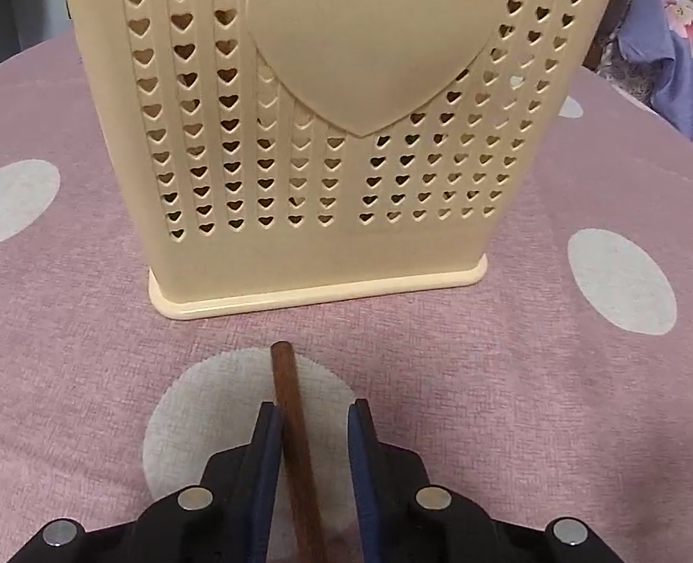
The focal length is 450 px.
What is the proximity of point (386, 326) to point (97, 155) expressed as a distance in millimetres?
175

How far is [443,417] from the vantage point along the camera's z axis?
13.7 cm

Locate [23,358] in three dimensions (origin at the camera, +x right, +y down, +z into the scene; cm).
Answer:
(-11.5, 2.7, 12.9)

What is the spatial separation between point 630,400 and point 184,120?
180 mm

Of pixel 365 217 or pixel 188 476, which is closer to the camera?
pixel 188 476

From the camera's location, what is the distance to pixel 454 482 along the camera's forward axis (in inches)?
4.86

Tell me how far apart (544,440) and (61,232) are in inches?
8.27

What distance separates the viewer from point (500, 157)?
12.8 cm

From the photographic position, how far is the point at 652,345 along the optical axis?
16.7 cm

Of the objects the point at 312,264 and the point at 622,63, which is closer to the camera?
the point at 312,264

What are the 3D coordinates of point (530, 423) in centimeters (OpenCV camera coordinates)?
(6.4, 4.7, 13.9)

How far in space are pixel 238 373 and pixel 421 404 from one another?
6.0 cm

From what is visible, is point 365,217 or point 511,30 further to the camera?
point 365,217

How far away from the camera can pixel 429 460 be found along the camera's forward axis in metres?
0.127

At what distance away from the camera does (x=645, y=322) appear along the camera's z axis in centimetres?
17.5

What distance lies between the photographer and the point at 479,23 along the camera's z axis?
0.089 metres

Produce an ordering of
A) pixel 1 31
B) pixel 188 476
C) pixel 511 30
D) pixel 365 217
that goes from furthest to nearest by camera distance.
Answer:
pixel 1 31 > pixel 365 217 > pixel 188 476 > pixel 511 30

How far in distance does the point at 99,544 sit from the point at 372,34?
11.7 cm

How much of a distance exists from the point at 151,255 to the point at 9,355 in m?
0.071

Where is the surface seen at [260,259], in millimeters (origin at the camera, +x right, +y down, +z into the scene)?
(-27, -7, 140)

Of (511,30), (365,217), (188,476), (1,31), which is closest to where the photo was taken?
(511,30)

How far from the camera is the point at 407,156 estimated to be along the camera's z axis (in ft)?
0.406

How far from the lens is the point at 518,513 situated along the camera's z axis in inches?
4.64
